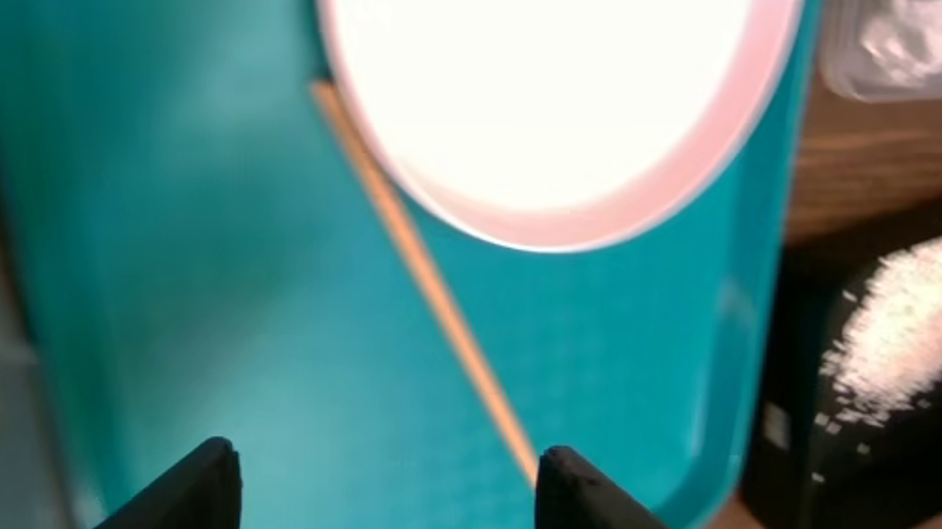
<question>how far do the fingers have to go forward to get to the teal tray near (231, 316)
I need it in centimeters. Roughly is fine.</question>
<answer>Roughly 11 centimetres ahead of the tips.</answer>
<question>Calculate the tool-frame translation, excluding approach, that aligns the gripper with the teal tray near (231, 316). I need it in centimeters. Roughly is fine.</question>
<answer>Move the gripper 6 centimetres left and 4 centimetres down.</answer>
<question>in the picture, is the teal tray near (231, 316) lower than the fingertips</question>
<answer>No.</answer>
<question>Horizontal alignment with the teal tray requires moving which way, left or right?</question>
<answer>Confirmed: left.</answer>
